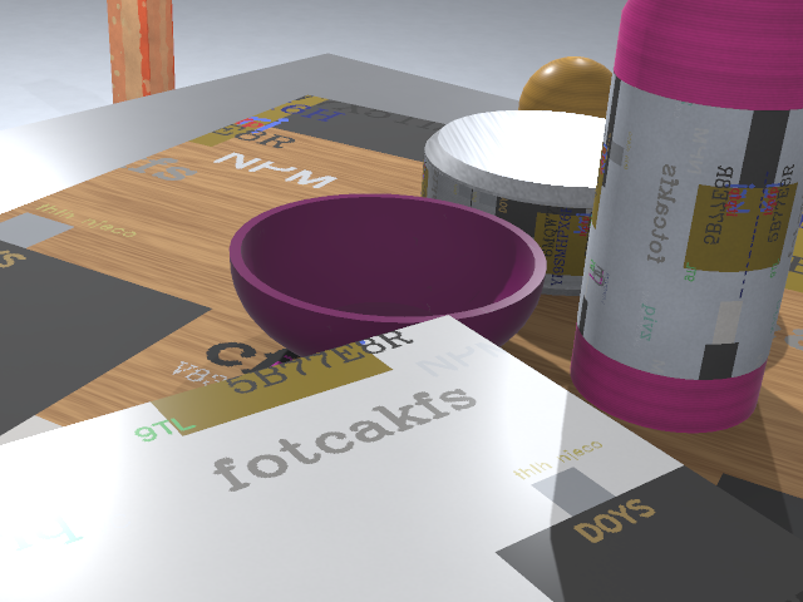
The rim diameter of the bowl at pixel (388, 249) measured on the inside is 7.6 cm.
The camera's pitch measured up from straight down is 64 deg.
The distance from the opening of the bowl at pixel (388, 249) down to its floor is 2.5 cm.
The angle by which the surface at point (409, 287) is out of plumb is 57 deg.
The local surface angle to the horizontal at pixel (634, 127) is 90 deg.
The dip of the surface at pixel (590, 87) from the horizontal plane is 48 deg.
